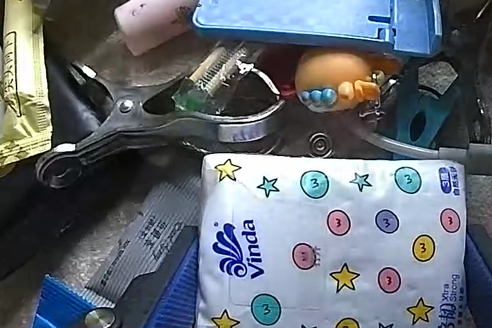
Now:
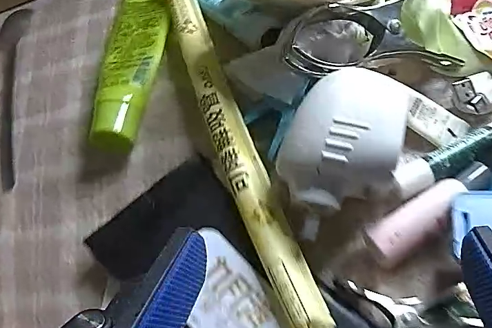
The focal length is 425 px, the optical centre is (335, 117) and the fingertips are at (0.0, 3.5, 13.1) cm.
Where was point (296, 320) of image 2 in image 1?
[6, 95]
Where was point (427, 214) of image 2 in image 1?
out of view
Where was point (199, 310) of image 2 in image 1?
out of view
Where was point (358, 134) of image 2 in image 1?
out of view
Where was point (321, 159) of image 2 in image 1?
out of view
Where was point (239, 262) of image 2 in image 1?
out of view
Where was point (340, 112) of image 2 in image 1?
out of view
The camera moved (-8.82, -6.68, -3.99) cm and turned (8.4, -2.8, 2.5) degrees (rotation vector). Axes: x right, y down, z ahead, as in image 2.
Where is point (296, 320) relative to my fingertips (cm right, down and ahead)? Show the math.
Match in image 1: (6, 95)
Lens distortion: too large to triangulate
Depth by eye ~ 15.5 cm
Right of the camera ~ -1.5 cm
Down from the camera ~ 8.1 cm
Offset = (right, down, depth) - fingertips = (-1.5, 8.1, 15.5) - (0.0, 3.5, 13.1) = (-1.5, 4.6, 2.4) cm
If I closed now, would that point be between the fingertips? no
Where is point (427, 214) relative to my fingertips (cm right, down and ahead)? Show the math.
Match in image 1: out of view, so can't triangulate
Depth by eye ~ 18.5 cm
Right of the camera ~ 4.2 cm
Down from the camera ~ 4.4 cm
Offset = (right, down, depth) - fingertips = (4.2, 4.4, 18.5) - (0.0, 3.5, 13.1) = (4.2, 0.9, 5.4) cm
If I closed now, would that point be between the fingertips? no
